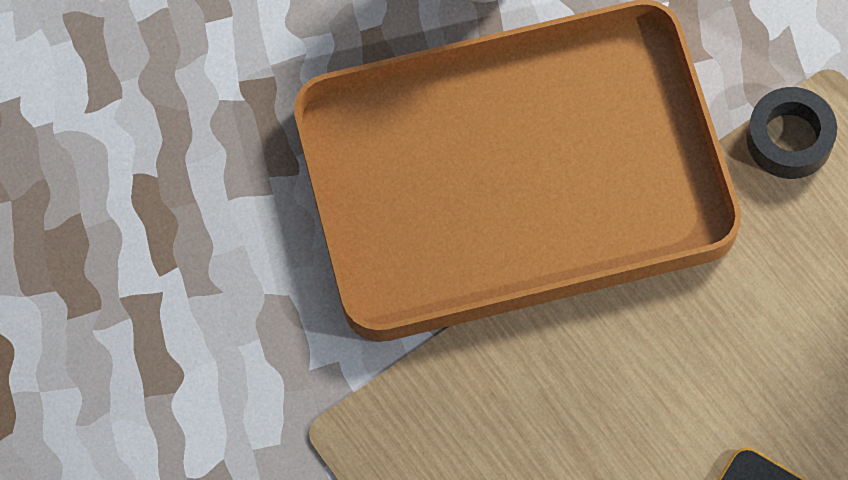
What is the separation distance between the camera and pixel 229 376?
1.354 metres

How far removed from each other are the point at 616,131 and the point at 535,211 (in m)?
0.071

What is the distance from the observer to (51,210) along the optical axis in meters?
1.393

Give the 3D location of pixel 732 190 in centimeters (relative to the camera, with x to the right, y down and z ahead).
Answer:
(17.9, -2.9, 136.3)

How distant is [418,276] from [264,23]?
0.192 metres

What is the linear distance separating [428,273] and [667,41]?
0.680ft

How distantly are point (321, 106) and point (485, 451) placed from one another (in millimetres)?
235

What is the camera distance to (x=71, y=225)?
1.389 meters

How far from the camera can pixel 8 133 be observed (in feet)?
4.631

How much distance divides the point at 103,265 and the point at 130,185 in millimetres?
53

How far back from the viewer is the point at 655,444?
1331 mm

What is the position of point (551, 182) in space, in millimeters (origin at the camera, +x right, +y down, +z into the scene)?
(75, -34, 1387)

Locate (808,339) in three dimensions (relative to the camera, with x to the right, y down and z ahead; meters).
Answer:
(0.222, 0.057, 1.352)

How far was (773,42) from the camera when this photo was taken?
1422 mm

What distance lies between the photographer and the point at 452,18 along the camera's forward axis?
4.701 feet

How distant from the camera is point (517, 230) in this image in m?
1.377

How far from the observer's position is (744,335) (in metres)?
1.354

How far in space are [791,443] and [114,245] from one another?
1.348 feet
